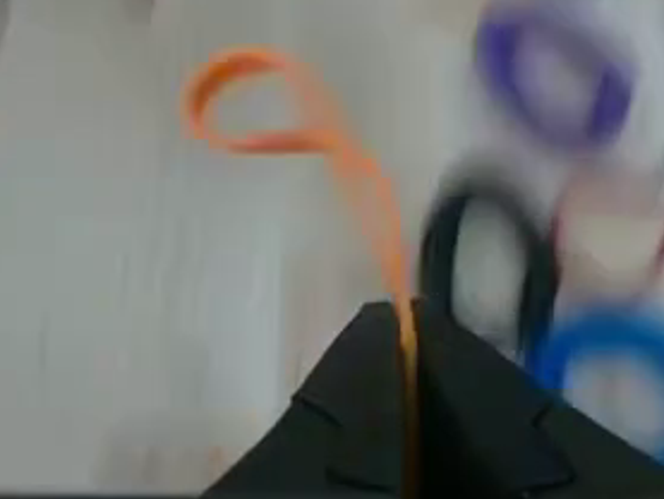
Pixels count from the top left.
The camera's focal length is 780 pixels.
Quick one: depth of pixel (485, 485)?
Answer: around 6.9 cm
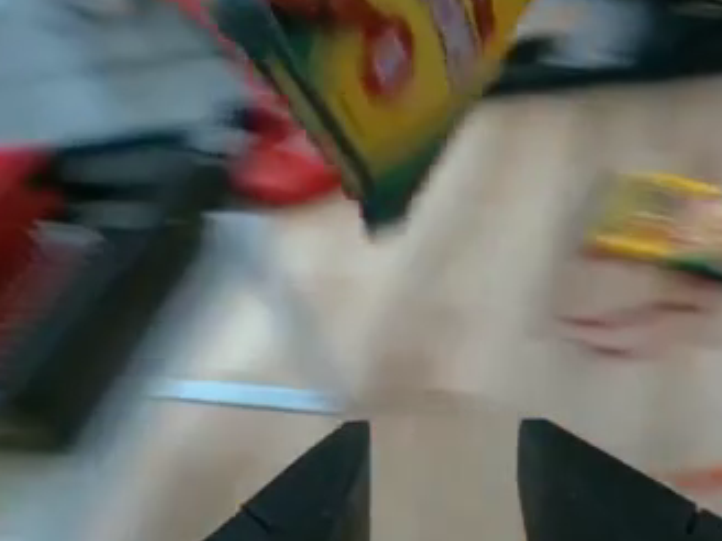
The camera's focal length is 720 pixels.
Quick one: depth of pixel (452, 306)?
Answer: around 45.8 cm
